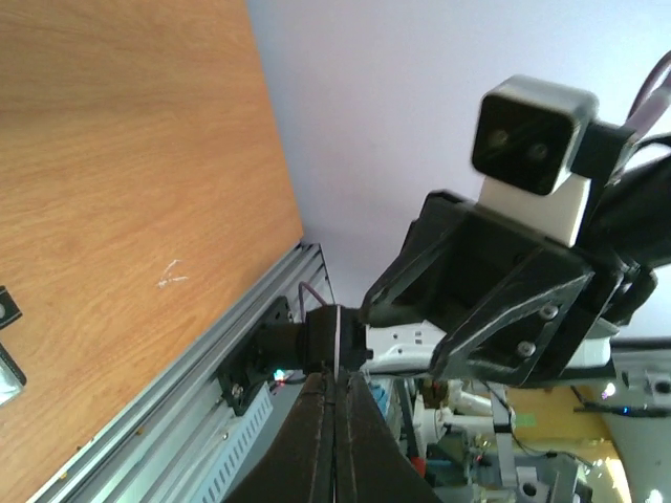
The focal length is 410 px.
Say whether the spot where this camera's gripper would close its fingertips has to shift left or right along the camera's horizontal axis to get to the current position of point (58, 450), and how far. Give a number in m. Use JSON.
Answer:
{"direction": "left", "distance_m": 0.194}

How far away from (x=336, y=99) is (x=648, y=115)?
1.918 feet

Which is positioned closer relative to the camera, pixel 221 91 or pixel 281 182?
pixel 221 91

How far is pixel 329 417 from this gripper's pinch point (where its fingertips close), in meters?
0.02

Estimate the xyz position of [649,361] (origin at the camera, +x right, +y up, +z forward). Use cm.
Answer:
(55.9, -19.8, 71.6)

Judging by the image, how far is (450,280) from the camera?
0.726ft

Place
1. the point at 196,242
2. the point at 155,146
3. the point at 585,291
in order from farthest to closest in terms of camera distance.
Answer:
the point at 196,242 > the point at 155,146 > the point at 585,291

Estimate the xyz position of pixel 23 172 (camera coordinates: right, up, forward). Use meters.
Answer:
(-0.219, 0.054, 0.288)

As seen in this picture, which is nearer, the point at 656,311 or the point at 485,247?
the point at 485,247

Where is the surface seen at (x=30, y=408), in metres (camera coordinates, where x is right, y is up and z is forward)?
(-0.202, -0.107, 0.273)

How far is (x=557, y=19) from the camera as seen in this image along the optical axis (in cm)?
60.0

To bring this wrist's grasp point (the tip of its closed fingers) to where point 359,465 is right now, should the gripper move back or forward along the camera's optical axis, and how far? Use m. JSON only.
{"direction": "back", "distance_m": 0.038}

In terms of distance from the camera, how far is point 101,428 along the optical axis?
0.32 metres

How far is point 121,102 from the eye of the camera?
0.38 m

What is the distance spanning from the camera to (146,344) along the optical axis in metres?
0.38

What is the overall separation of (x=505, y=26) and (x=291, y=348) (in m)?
0.57

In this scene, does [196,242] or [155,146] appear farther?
[196,242]

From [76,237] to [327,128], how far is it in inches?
19.62

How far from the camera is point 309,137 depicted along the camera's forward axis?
2.442 feet

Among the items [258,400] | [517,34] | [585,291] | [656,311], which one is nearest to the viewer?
[585,291]

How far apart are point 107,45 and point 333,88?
403 millimetres

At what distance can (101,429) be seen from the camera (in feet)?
1.05

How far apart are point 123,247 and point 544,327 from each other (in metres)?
0.34

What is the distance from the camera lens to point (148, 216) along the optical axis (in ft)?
1.31

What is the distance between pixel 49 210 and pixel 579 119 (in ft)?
1.11

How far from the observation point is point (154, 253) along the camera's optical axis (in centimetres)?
40.0

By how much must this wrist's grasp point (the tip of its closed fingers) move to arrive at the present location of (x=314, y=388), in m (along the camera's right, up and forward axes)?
(-0.004, 0.006, -0.013)
